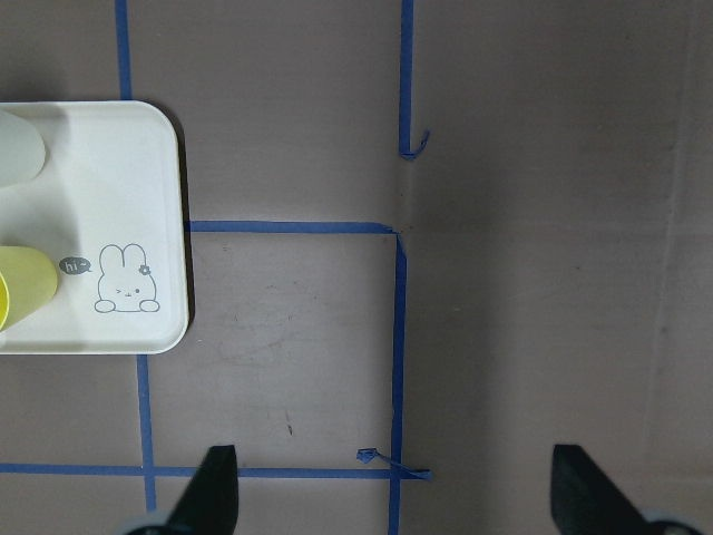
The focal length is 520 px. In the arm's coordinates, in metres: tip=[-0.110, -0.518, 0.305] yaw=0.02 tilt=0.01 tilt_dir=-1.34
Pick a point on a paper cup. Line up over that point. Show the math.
Paper cup: pixel (28, 273)
Where the gripper would land: (374, 290)
Error right in the image ≈ -0.283 m
Error up in the image ≈ 0.029 m
Image right, in the arm's axes = (cos(yaw), sin(yaw)) = (cos(0.02), sin(0.02)) = (1.000, 0.020)
Image up, in the arm's axes = (-sin(yaw), cos(yaw)) = (-0.020, 1.000)
Move = error right × image right + error up × image up = -0.283 × (1.000, 0.020) + 0.029 × (-0.020, 1.000) = (-0.284, 0.023) m
New position = tip + move = (-0.110, -0.518) + (-0.284, 0.023) = (-0.394, -0.495) m
Length of the move = √((-0.284)² + 0.023²) = 0.285 m
Lined up already (within 0.02 m)? 0.285 ≥ 0.02, so no
